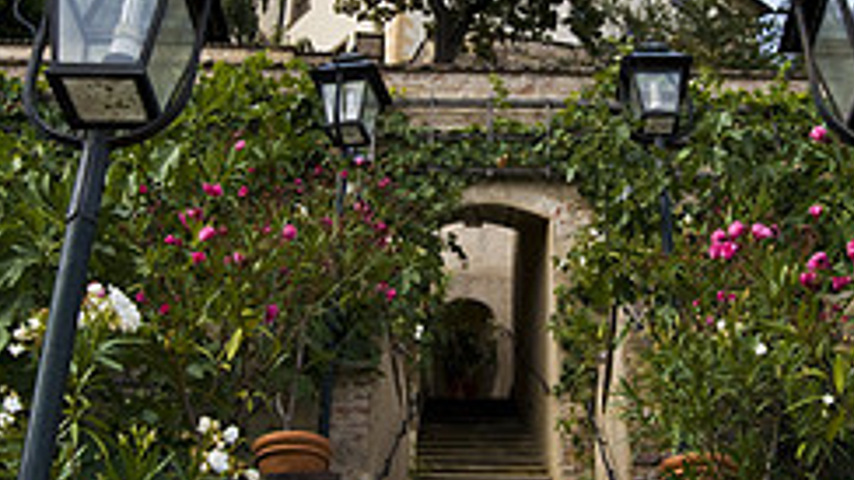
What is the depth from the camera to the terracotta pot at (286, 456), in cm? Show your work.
Edges: (252, 453), (331, 452)
True size parallel to the image plane: about 37.8 cm
Size in pixels = sqrt((331 - 252)^2 + (453 - 452)^2) = 79 px
Focal length: about 1190 px
Depth = focal length * true size / size in pixels = 1190 * 37.8 / 79 = 569.4 cm
